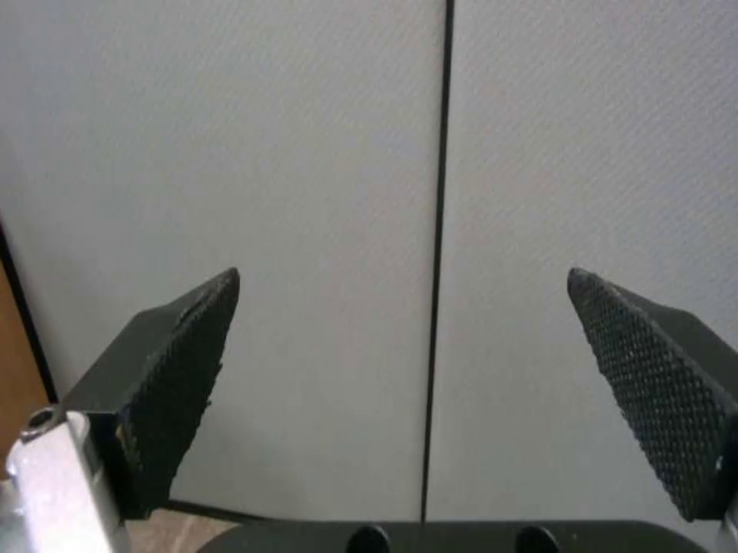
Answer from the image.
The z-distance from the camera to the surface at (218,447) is 56 centimetres.
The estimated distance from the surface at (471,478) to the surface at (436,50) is 41 centimetres.
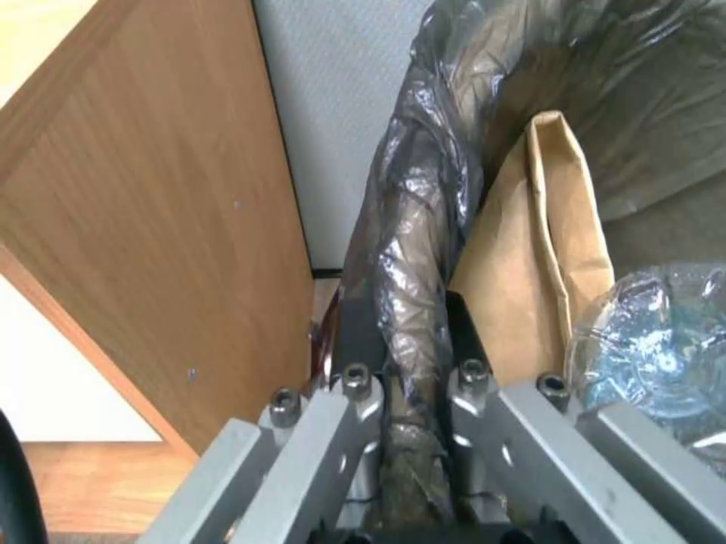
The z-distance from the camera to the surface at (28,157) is 17 centimetres.
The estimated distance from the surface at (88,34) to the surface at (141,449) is 48 centimetres.
